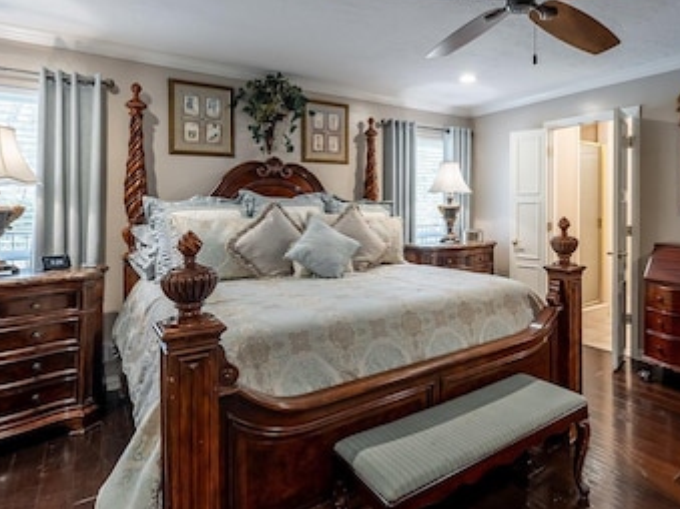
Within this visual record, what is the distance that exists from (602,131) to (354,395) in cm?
558

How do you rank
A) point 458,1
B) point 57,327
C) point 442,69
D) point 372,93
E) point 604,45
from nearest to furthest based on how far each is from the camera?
point 604,45
point 458,1
point 57,327
point 442,69
point 372,93

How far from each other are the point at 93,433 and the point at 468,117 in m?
4.53

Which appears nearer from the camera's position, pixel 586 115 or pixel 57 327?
pixel 57 327

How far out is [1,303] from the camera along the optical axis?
114 inches

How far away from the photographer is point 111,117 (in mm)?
3644

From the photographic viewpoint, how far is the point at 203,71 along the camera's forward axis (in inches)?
153

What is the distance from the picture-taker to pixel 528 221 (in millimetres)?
4528

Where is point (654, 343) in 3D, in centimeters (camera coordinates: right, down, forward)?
(240, 67, 324)

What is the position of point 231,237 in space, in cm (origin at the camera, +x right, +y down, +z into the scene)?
(-64, -13, 316)

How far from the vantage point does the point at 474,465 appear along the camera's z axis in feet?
5.74

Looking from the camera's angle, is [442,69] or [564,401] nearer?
[564,401]

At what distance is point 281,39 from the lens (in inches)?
128

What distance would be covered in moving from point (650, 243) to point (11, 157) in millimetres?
4500

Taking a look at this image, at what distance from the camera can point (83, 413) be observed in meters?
3.14

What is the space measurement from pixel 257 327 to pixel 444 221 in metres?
3.65

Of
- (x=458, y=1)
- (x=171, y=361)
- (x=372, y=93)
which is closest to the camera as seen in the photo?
(x=171, y=361)

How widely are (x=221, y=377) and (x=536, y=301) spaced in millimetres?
1789

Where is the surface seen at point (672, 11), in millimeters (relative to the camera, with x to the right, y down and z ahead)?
(1987, -1447, 2350)

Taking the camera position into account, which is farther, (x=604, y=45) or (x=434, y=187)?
(x=434, y=187)

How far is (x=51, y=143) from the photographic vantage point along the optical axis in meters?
3.43

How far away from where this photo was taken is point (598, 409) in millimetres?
2988

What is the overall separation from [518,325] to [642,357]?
6.28ft
